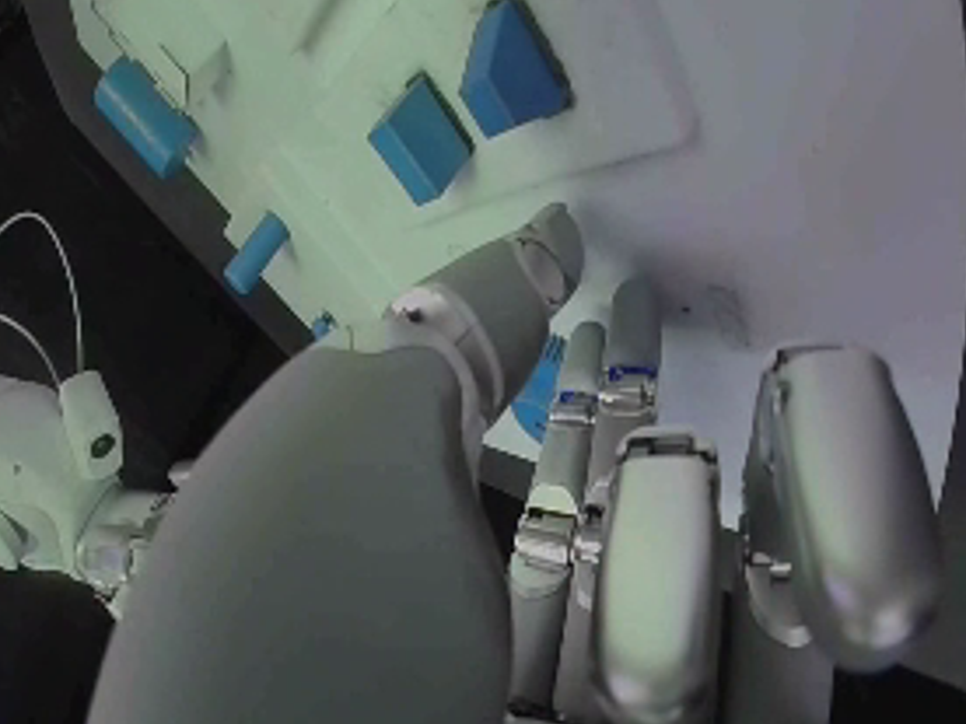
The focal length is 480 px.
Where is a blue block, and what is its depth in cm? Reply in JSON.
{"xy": [421, 141], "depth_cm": 10.8}
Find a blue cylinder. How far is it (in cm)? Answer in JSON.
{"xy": [246, 264], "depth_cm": 22.3}
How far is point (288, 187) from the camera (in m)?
0.210
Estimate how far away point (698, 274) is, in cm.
11.0
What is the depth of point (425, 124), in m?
0.108
